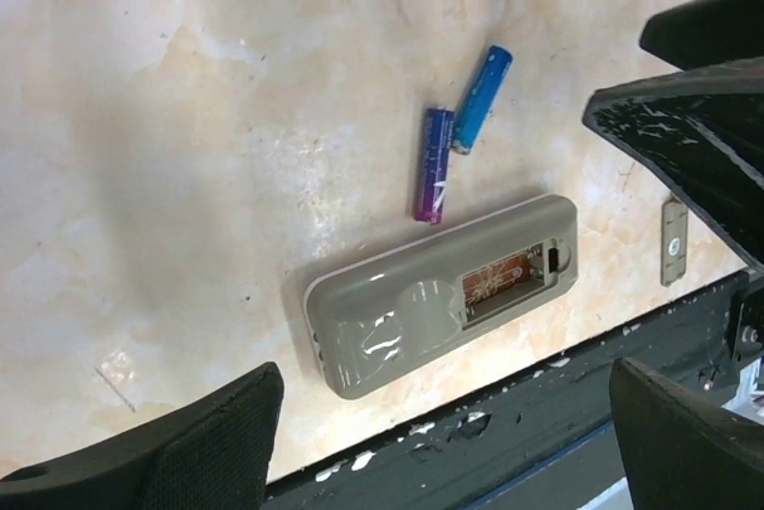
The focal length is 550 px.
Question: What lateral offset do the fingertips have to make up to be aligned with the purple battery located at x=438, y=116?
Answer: Should be 0.4cm to the left.

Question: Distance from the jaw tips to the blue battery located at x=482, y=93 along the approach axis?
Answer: 11.6cm or so.

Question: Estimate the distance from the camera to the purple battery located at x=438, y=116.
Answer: That's 20.1cm.

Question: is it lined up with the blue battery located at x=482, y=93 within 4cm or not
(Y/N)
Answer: Y

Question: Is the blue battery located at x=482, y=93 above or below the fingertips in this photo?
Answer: In the photo, the blue battery located at x=482, y=93 is above the fingertips.

